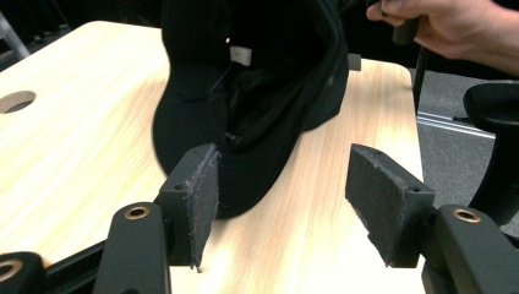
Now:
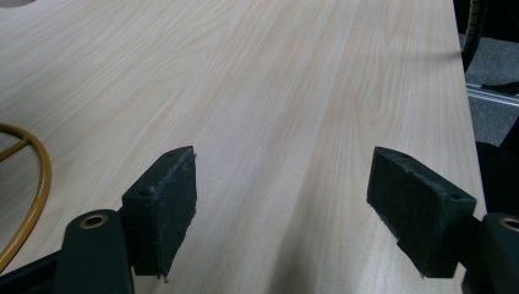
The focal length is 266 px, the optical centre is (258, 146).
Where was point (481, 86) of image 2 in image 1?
[452, 118]
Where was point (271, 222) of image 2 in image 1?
out of view
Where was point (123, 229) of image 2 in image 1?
on the gripper
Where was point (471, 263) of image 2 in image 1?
on the gripper
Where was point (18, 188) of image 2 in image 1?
out of view
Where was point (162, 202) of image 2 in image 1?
on the gripper
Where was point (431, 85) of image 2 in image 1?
hidden
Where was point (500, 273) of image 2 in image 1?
on the gripper
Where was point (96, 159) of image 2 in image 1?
out of view
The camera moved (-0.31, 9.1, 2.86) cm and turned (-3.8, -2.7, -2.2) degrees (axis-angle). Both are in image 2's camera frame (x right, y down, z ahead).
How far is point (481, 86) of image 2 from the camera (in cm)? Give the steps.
Match in image 1: (452, 118)
Lens distortion: small
Without the rotation = (452, 118) rotated by (3.8, 2.7, 2.2) degrees = (475, 107)
Disparity in y = 107 - 86 = 21 px
Pixels from centre = 107 - 146 = -39 px
Depth = (focal length * move down - pixels from centre * move ahead) / disparity = (266 * 9.1 - (-39) * 2.86) / 21 = (2420.6 - (-111.54)) / 21 = 2532.14 / 21 = 120.6 cm
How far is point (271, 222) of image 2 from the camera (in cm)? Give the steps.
Match in image 1: out of view, so can't triangulate
Depth by eye: about 15.0 cm
